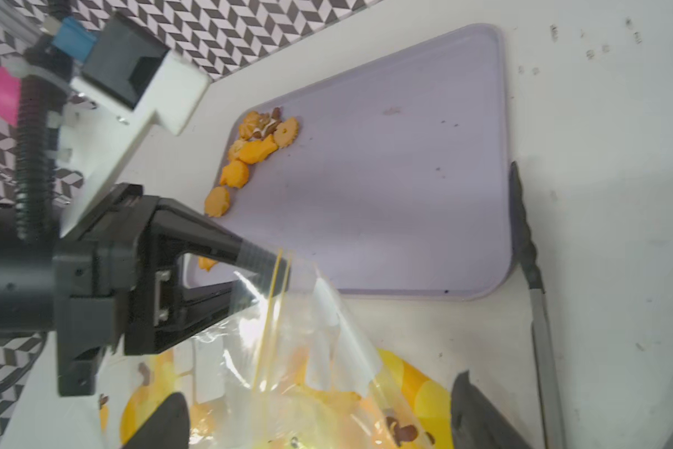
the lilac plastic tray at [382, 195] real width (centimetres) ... 27.6
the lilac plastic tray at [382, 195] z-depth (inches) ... 13.7
